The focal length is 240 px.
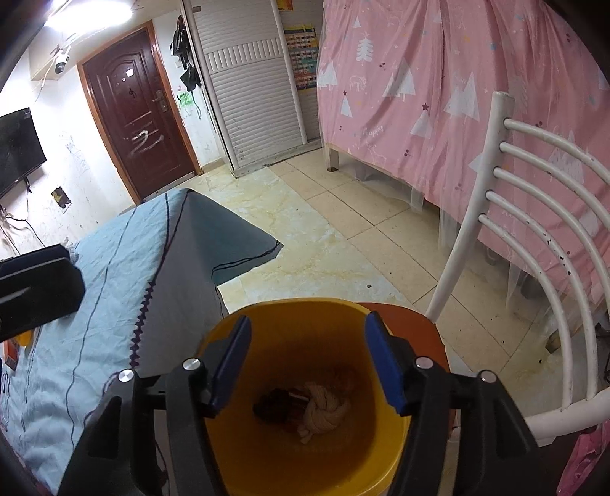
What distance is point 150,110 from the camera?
1651 millimetres

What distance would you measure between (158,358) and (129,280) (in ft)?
0.26

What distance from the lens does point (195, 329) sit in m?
0.21

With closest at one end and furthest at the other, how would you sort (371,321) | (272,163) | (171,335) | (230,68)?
(371,321) → (171,335) → (230,68) → (272,163)

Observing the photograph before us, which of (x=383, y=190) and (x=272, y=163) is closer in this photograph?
(x=383, y=190)

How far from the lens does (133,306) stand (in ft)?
0.47

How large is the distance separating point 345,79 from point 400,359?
1.56 meters

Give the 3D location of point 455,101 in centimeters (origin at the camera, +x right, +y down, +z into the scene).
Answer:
(63.8, -68.1, 67.6)

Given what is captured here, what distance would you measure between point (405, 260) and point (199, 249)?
1.01 meters

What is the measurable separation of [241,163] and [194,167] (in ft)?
2.47

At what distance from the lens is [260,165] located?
2.06 metres

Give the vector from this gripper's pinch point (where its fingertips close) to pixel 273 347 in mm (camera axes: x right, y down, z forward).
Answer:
(-48, 84, 180)

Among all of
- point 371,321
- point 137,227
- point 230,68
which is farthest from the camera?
point 230,68

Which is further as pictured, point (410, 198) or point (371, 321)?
point (410, 198)

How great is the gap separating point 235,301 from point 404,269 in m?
0.83

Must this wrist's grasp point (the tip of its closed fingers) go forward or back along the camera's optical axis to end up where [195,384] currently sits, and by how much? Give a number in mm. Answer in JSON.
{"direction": "back", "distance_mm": 65}

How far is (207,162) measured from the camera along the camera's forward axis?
2342mm

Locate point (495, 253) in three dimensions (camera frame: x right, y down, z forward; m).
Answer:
(0.989, -0.034, 0.929)

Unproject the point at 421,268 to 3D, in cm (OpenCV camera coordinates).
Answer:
(54.6, 4.0, 102.4)

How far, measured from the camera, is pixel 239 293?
111.5 centimetres

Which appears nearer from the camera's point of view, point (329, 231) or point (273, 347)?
point (273, 347)

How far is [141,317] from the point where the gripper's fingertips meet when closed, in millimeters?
124

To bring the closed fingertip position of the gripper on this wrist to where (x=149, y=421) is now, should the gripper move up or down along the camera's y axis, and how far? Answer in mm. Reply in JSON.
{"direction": "down", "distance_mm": 17}

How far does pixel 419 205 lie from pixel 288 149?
1.50m

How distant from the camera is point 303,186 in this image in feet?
5.58

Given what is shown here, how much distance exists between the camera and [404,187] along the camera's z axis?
137.6cm

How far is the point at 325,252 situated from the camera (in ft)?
3.97
